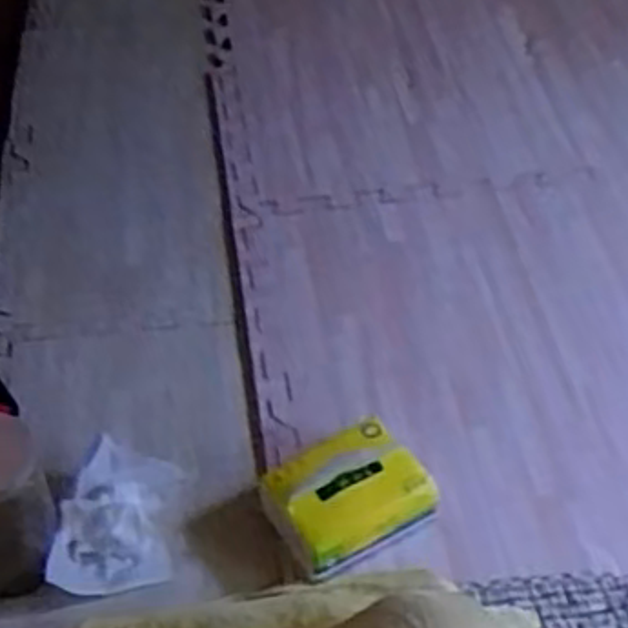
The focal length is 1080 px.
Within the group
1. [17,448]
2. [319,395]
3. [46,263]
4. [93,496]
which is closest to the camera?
[17,448]

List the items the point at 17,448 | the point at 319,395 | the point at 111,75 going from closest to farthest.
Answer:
the point at 17,448 < the point at 319,395 < the point at 111,75

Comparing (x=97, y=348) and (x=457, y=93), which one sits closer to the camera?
(x=97, y=348)

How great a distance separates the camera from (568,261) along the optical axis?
1158mm

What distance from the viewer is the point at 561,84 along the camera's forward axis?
1.365 m

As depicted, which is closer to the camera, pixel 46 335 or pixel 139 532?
pixel 139 532

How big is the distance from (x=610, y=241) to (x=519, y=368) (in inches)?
8.56

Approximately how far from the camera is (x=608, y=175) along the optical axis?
1227 mm

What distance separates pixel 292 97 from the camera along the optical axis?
54.13 inches

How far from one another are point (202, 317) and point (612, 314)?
0.409 meters

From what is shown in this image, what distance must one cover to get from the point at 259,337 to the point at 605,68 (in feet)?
2.068

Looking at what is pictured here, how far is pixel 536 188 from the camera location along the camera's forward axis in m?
1.221

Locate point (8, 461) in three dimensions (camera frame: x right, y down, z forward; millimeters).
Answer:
(-232, 112, 807)

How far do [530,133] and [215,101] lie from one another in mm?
401

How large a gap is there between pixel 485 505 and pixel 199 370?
0.299 meters

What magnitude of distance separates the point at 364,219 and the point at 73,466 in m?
0.418

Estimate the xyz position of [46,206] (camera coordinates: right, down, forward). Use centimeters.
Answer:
(-31.7, -12.7, 126.3)

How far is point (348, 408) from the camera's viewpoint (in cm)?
98.9

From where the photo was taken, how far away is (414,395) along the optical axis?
102.5 centimetres

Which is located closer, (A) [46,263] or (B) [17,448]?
(B) [17,448]

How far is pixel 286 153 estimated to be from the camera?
127.4cm

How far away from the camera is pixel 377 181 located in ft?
4.159

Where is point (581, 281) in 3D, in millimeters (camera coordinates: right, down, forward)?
(272, -34, 1138)
